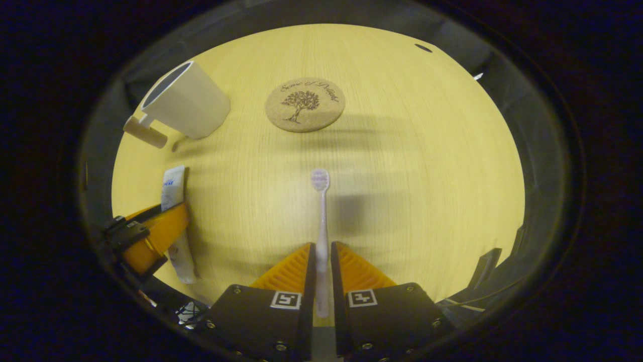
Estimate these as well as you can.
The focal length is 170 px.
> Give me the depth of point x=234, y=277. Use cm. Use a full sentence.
Along the camera's viewing axis, point x=234, y=277 is 13.7 cm out.
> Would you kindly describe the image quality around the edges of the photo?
The edges are very dark, with a rounded black border surrounding the brighter, wide-angle view in the middle.
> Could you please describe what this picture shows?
A gripper with black and orange fingers holds a pale toothbrush over a light wooden table, with a round coaster, a light-coloured mug and a tube nearby, the tube beside another orange and black gripper part at the left.
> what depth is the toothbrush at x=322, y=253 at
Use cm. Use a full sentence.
The range from the camera to the toothbrush at x=322, y=253 is 13.4 cm.
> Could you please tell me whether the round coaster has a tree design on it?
Yes, it does.
